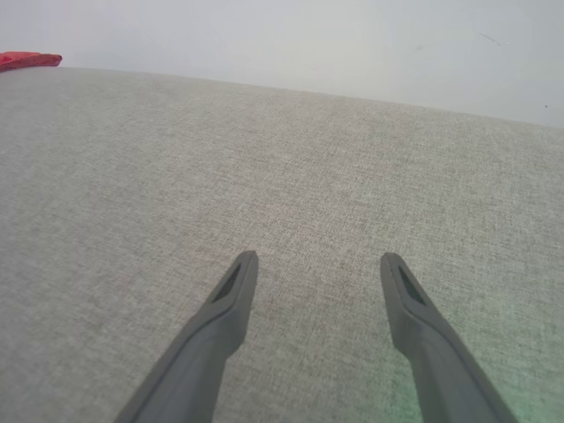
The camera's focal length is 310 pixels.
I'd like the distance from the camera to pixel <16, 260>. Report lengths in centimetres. Around 14.7 centimetres.
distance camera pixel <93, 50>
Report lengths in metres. Around 0.549 metres.
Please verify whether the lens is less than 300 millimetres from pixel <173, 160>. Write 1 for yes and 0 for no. 1
